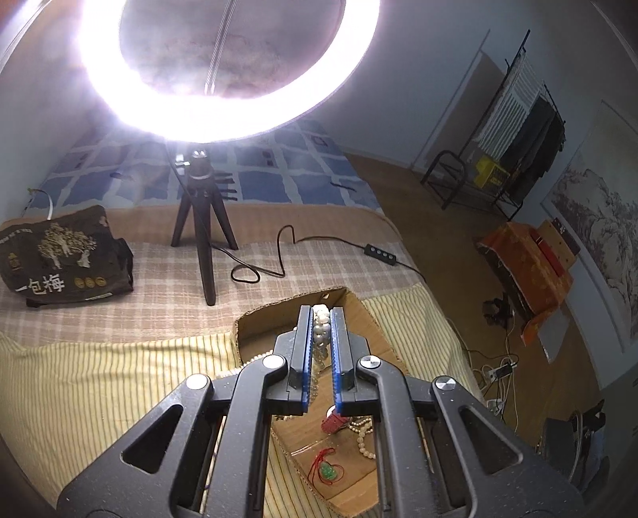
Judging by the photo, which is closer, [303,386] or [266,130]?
[303,386]

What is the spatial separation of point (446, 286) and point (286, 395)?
119.7 centimetres

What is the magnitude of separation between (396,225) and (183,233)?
3.695ft

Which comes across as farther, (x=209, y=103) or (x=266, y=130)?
(x=266, y=130)

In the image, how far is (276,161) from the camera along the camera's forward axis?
2.186ft

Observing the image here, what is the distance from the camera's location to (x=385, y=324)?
38.4cm

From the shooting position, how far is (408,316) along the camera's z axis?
40.8cm

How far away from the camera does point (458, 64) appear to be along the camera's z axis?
1241mm

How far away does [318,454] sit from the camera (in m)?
0.214

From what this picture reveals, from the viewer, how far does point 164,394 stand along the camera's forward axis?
20.7cm

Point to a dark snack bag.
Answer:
[64, 259]

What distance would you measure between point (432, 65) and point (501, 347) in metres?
1.846

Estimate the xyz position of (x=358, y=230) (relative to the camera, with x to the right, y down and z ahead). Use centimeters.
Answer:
(8.5, -4.6, 53.6)

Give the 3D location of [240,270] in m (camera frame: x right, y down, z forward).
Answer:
(-0.123, 0.030, 0.369)

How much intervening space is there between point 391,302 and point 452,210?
1682mm

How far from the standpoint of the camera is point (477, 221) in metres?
1.820

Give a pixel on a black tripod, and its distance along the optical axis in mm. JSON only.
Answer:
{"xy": [203, 235], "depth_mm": 273}

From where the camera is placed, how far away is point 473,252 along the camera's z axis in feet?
4.648

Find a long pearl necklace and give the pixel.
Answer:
(321, 331)
